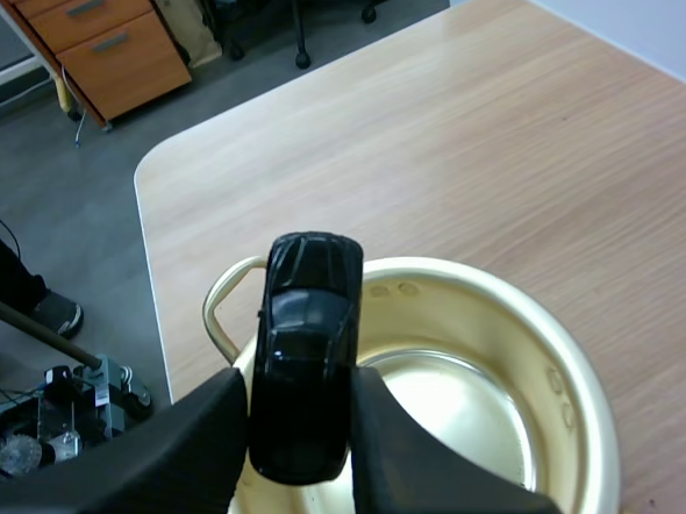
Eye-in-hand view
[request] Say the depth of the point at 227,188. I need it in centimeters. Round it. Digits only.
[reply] 41
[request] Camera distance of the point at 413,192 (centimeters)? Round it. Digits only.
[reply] 35
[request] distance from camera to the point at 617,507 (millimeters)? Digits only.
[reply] 154
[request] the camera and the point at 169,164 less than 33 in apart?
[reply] Yes.
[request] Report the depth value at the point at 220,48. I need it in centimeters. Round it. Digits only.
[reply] 179
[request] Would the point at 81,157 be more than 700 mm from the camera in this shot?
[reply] Yes.
